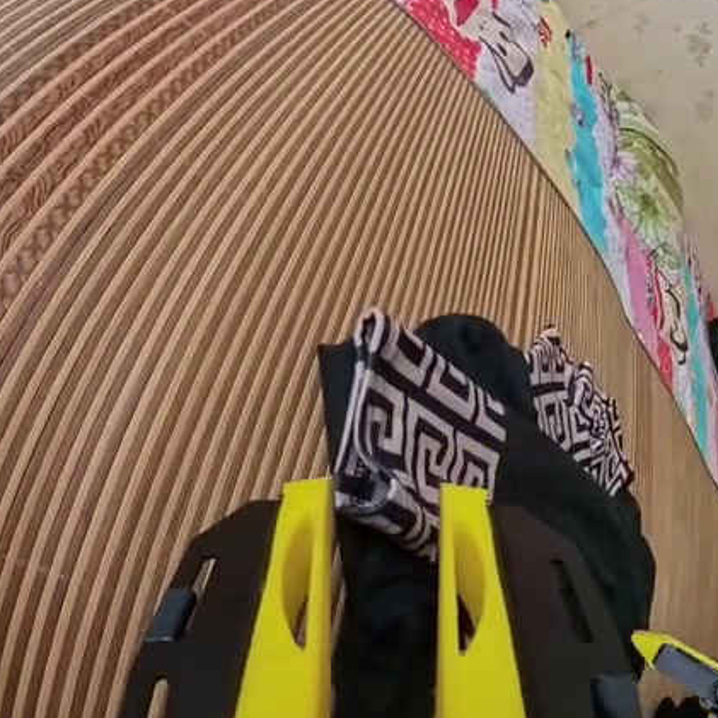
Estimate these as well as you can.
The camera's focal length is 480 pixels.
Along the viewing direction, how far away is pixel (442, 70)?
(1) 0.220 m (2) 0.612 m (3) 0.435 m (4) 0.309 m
3
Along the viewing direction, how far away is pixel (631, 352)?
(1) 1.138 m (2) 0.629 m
2
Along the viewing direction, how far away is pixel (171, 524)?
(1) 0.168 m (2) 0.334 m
1
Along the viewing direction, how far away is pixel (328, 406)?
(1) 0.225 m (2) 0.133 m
1
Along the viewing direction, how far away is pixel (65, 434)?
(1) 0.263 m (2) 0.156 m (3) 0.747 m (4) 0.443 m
2
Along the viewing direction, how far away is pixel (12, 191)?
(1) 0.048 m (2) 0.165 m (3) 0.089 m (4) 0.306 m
2
